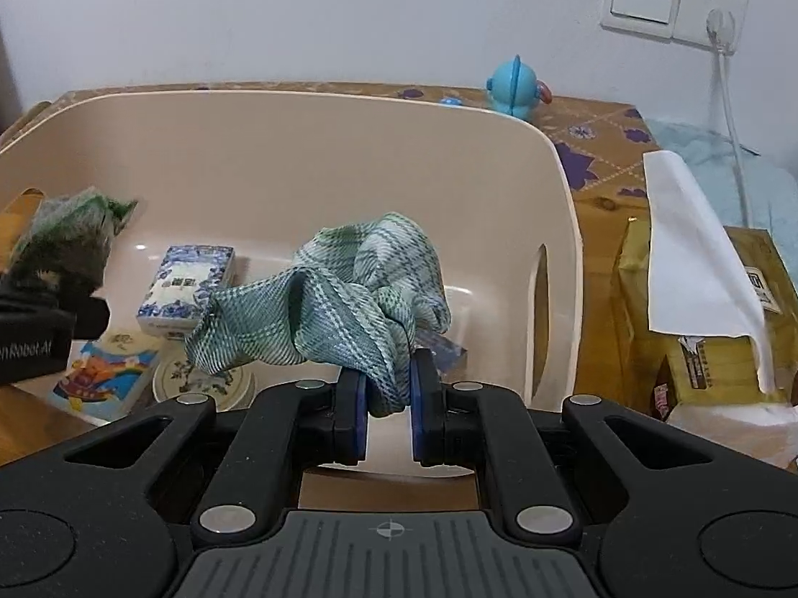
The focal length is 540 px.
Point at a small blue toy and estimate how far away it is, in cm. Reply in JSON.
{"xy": [511, 88], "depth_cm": 46.8}
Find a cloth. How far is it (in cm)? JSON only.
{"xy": [356, 292], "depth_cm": 13.4}
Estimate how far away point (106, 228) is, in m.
0.182
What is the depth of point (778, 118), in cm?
54.0
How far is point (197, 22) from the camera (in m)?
0.560
